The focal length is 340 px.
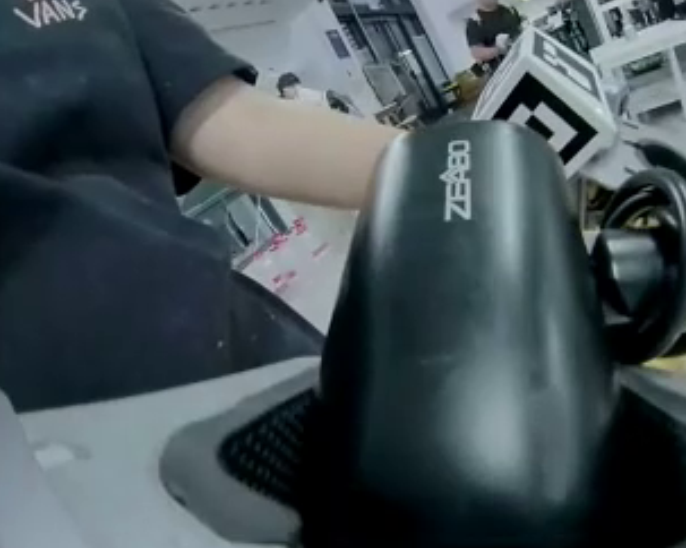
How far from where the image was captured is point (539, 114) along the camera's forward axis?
14.2 cm

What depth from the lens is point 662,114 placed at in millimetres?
1790

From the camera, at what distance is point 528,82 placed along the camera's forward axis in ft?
0.45

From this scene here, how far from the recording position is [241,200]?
12.412 ft

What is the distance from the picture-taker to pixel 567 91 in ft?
0.41

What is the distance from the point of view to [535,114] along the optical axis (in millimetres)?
145
